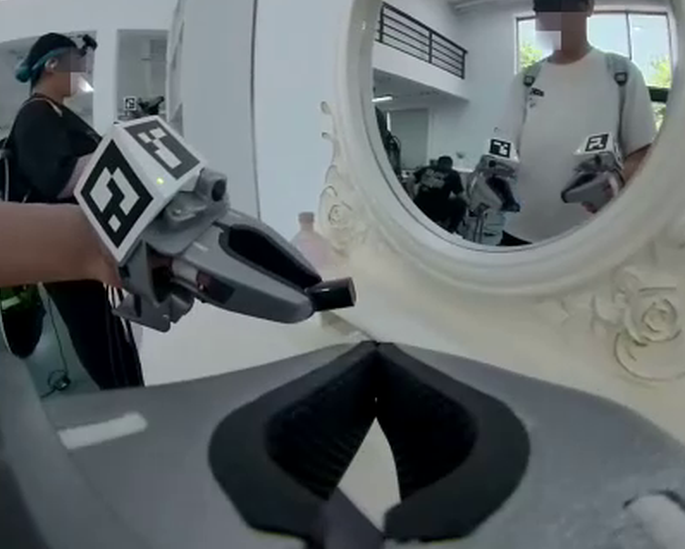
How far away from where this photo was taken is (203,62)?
2.120 ft

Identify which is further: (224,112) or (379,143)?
(224,112)

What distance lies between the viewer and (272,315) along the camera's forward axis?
0.609 ft

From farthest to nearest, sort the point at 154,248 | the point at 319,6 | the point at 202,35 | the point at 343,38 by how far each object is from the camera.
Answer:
the point at 202,35
the point at 319,6
the point at 343,38
the point at 154,248

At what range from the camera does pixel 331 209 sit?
20.17 inches

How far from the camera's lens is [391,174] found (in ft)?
1.374

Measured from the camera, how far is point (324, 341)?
0.476m

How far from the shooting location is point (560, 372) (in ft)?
0.803

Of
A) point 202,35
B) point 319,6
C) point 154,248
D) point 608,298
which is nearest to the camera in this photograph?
point 154,248

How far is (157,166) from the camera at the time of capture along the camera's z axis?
0.137 m

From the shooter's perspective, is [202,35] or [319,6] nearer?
[319,6]

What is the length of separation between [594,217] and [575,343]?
0.493 feet

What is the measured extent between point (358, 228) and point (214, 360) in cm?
34.8

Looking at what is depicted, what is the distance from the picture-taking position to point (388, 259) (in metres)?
0.452

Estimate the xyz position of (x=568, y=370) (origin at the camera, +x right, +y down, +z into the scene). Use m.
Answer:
(0.258, 0.128, 0.242)

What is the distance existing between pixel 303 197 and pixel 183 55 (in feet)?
2.116

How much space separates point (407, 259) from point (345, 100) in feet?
0.965

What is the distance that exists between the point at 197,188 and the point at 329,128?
347 millimetres

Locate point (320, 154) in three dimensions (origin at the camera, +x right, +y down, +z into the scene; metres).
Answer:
(-0.055, -0.274, 0.556)

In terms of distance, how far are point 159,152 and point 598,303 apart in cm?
41.7

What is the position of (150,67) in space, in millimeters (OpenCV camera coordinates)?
(-2309, -2181, 2061)

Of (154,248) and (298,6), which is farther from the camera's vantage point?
(298,6)

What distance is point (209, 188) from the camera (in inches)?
7.42
